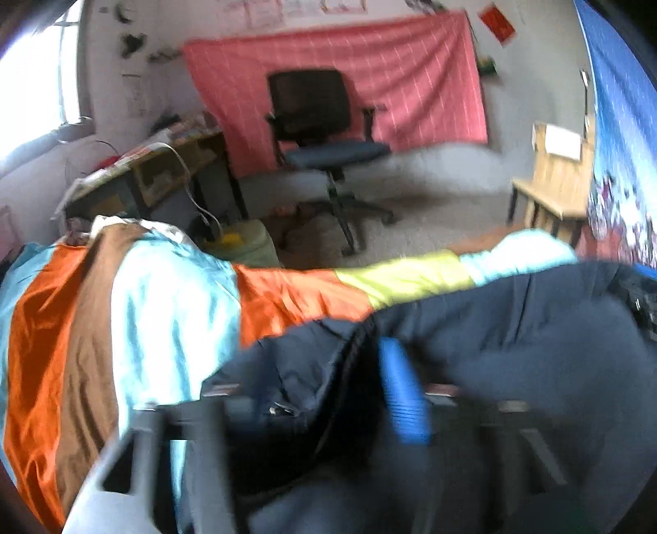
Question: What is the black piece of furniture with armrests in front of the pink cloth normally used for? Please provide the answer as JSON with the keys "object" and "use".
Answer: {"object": "office chair", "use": "sitting, typically while working at a desk"}

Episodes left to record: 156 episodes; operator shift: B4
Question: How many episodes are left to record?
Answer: There are 156 episodes left to record.

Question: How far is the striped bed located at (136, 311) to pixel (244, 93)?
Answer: 144 centimetres

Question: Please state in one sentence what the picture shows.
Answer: The picture shows a room in which a dark fabric item lies on a colourful striped cover, with a desk and chairs in the background.

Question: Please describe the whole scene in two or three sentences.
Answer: The scene is an indoor room with a bright window on the left, a cluttered desk beside it and a black office chair in front of a pink cloth hung on the wall. A wooden chair stands on the right near a blue hanging cloth. In the foreground, a dark fabric item with a bright blue object on it rests on a cover striped in orange, brown, light blue and yellow-green, and the gripper is visible at the bottom.

